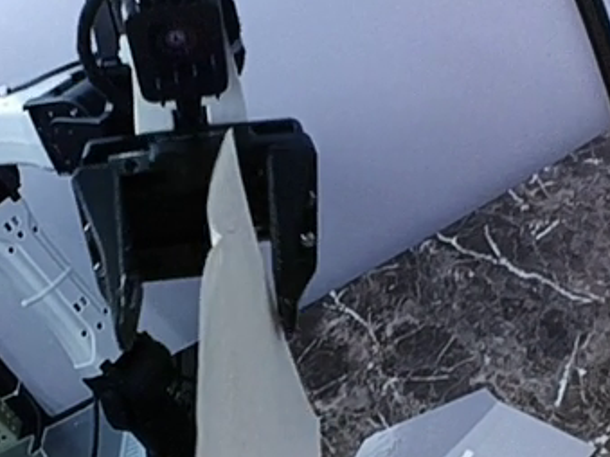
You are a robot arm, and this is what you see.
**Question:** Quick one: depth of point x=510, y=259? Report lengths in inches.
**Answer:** It's 26.9 inches away.

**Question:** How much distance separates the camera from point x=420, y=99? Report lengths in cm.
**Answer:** 80.7 centimetres, roughly.

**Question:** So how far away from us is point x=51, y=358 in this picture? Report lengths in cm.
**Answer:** The camera is 82.8 centimetres from point x=51, y=358.

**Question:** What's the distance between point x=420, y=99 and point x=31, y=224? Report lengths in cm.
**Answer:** Close to 51.6 centimetres.

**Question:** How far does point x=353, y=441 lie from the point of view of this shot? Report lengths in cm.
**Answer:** It's roughly 55.7 centimetres from the lens.

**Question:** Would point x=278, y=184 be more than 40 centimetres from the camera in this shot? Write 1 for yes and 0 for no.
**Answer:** 0

